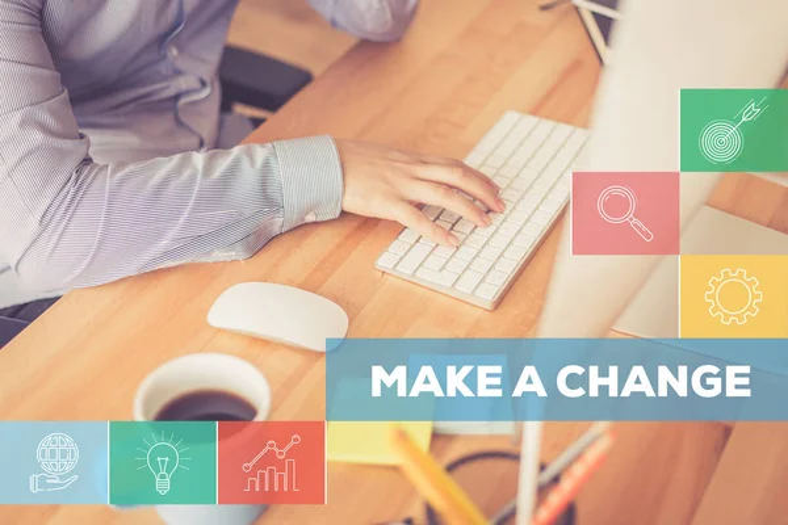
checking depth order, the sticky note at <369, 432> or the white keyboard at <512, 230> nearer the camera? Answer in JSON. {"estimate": "sticky note"}
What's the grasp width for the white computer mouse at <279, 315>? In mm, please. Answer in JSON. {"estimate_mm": 46}
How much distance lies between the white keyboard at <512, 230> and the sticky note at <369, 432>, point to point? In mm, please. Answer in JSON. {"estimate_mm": 250}
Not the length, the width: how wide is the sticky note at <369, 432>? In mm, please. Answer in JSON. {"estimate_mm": 78}
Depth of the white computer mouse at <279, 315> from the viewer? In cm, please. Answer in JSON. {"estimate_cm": 100.9}
